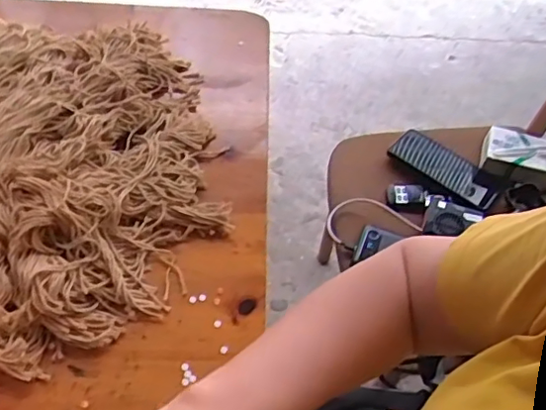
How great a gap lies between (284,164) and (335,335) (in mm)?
992

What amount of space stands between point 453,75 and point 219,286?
1259mm

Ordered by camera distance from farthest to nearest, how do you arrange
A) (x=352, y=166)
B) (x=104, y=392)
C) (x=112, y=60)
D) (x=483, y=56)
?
(x=483, y=56), (x=352, y=166), (x=112, y=60), (x=104, y=392)

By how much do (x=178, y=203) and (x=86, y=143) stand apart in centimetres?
9.2

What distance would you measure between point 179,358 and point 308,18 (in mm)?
1353

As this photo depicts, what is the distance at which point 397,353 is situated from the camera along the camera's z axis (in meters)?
0.390

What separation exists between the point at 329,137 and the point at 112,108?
0.952 metres

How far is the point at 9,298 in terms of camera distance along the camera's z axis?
417 millimetres

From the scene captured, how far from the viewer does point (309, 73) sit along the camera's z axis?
149.9 cm

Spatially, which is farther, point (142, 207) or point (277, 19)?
point (277, 19)

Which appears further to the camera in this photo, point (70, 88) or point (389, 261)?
point (70, 88)

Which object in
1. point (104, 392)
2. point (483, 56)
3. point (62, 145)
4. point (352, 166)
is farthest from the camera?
point (483, 56)

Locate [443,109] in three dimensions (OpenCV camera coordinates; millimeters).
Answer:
(445, -249, 1505)

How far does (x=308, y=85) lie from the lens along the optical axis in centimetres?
147.6

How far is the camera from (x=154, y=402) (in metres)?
0.411

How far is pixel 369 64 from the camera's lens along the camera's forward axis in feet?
4.933

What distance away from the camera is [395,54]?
5.050 ft

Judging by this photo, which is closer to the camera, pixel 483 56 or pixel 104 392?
pixel 104 392

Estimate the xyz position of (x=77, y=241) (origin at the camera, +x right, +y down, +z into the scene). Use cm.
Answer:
(-14.7, 2.7, 43.2)

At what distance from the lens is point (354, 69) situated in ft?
4.924

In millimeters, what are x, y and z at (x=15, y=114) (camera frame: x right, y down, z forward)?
(-210, -74, 468)

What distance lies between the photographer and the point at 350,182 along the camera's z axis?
84.2 cm

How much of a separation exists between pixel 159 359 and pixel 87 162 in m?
0.171
